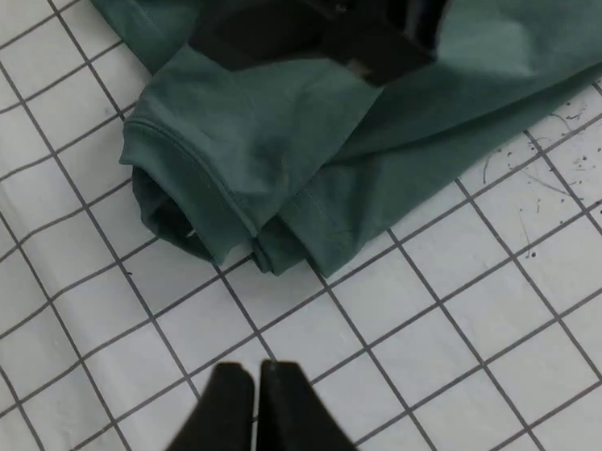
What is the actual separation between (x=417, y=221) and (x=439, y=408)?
104 millimetres

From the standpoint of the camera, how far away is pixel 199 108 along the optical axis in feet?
1.291

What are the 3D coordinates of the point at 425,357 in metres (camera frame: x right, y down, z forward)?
(0.068, 0.073, 0.409)

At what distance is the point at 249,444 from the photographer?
0.299 ft

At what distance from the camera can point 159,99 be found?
39.9 cm

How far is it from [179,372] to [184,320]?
0.098 ft

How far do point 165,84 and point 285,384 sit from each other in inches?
12.72

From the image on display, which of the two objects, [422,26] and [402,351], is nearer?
[422,26]

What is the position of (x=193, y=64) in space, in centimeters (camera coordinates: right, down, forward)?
(-5.9, -9.0, 40.1)

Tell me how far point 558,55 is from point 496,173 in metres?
0.070

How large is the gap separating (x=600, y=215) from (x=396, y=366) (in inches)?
5.55

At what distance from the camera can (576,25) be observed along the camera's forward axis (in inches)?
15.77

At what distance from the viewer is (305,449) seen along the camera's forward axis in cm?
8.7

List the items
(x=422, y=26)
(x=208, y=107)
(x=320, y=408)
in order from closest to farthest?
(x=320, y=408), (x=422, y=26), (x=208, y=107)

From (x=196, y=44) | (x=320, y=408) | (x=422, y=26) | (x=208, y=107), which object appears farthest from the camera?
(x=208, y=107)

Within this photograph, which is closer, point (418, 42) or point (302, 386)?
point (302, 386)

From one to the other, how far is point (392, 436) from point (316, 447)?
0.329m

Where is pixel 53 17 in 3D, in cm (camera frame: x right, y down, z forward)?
(-15.7, -13.3, 45.4)

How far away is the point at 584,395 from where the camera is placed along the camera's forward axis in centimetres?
40.3

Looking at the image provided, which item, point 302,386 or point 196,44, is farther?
point 196,44

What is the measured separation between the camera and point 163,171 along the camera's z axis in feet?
1.254

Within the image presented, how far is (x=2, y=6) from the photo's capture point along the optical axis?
17.96 inches

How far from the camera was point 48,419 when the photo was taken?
40.6 cm
